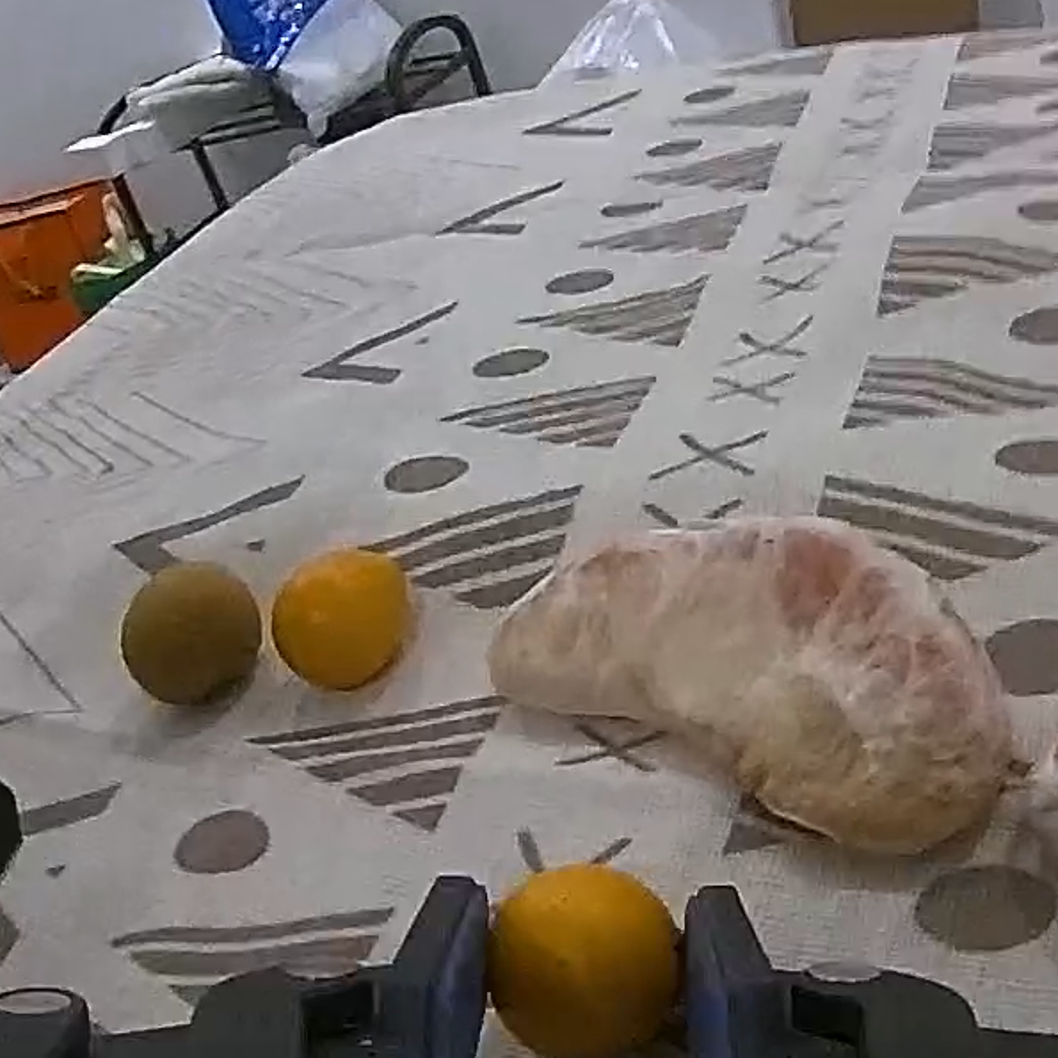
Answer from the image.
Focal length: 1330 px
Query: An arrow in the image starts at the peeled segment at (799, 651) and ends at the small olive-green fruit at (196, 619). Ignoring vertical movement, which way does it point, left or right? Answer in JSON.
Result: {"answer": "left"}
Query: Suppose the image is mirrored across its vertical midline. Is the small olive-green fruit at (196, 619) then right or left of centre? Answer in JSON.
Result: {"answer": "right"}
